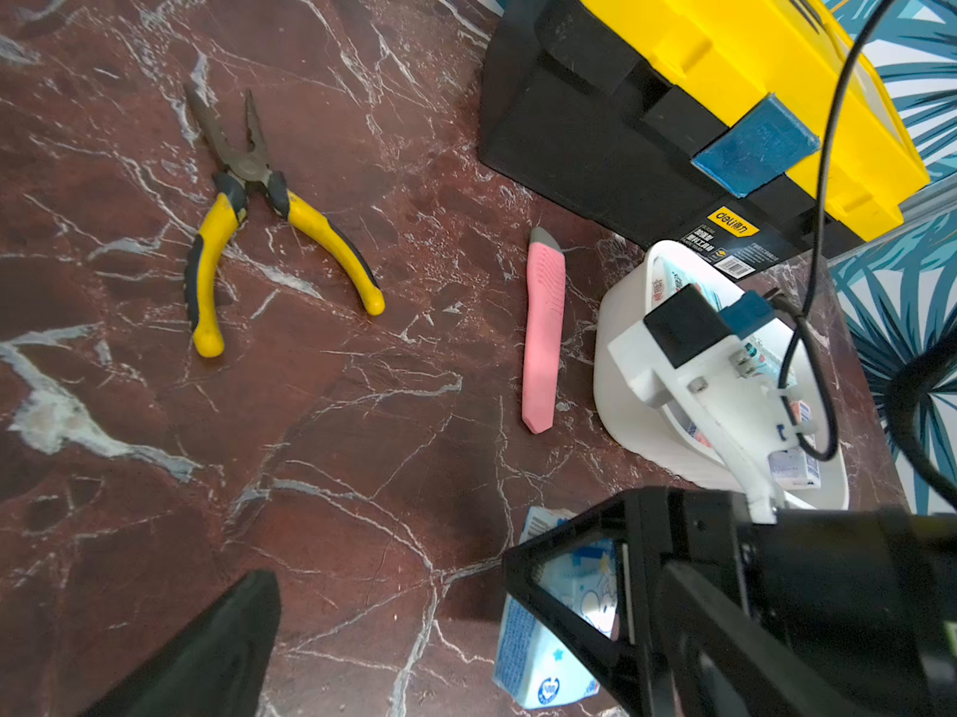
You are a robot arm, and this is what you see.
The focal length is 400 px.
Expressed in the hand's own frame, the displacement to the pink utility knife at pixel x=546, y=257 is sixty-three millimetres right, nine millimetres up and two hundred fifty-seven millimetres forward.
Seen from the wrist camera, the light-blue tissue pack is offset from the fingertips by thirty millimetres right.
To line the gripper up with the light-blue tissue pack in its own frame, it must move one hundred three millimetres down.
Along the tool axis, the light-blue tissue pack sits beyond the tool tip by thirty-four millimetres.
